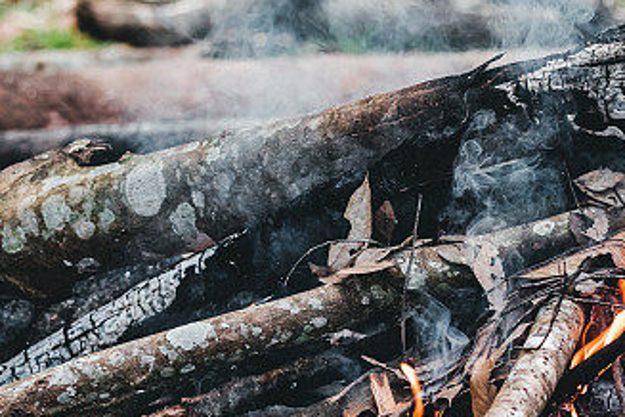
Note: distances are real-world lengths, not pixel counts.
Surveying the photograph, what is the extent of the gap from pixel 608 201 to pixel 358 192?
23.1 inches

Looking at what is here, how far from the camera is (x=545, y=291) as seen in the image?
2.74m

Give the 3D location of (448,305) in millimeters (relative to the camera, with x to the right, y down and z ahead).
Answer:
(315, 224, 2870)

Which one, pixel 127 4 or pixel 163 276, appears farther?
pixel 127 4

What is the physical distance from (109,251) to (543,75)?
3.65 feet

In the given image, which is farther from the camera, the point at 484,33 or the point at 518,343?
the point at 484,33

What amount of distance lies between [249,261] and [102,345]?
412 mm

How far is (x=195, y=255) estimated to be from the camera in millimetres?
3165

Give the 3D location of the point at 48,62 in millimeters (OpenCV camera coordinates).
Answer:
(-1039, -578, 5045)

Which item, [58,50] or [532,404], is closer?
[532,404]

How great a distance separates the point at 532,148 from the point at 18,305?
57.3 inches

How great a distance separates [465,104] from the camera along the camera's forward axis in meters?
2.83

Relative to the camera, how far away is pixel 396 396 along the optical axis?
2809 mm

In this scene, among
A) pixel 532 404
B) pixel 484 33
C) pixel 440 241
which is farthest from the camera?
pixel 484 33

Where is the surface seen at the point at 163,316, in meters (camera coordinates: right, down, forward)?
(-0.36, 0.27, 3.10)

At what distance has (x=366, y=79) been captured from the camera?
4.56 m

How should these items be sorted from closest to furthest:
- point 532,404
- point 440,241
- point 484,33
1. point 532,404
2. point 440,241
3. point 484,33

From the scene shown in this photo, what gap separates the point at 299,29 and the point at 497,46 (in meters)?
1.01

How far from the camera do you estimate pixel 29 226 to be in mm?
3066

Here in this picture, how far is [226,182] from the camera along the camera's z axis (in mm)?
2935

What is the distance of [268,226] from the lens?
310cm

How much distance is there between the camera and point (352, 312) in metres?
2.80

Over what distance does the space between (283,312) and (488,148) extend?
2.03ft
